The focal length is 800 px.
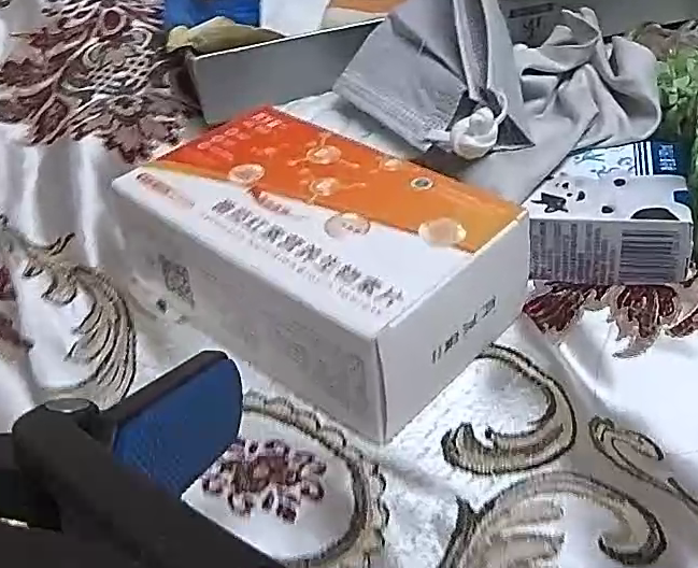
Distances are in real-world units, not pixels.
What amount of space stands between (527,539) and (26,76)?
0.363 meters

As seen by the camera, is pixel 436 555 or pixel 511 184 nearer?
pixel 436 555

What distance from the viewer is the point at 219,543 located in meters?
0.074

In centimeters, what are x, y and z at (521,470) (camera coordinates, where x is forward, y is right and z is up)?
(20.8, 4.4, -5.0)

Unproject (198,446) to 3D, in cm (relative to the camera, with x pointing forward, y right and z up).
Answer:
(13.0, -2.5, -2.7)

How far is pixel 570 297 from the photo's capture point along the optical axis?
28.4 centimetres

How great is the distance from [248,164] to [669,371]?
6.29 inches

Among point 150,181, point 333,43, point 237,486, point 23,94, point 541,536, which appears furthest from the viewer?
point 23,94

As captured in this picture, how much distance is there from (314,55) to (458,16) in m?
0.092

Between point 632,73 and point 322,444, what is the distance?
198 mm

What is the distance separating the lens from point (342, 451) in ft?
0.739

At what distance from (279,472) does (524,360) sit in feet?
0.293

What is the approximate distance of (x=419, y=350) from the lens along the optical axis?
8.92 inches

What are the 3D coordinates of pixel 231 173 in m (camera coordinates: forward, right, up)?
(0.275, -0.041, 0.037)

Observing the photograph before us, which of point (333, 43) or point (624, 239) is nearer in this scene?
point (624, 239)

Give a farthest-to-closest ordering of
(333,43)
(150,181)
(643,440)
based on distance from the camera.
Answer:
(333,43), (150,181), (643,440)

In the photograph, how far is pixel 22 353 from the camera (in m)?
0.224

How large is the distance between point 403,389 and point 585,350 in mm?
76

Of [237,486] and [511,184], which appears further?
[511,184]

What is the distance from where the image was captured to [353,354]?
0.707ft

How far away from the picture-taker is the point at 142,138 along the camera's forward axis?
0.370 meters

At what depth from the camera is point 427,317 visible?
225 mm

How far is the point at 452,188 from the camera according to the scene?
0.259 m
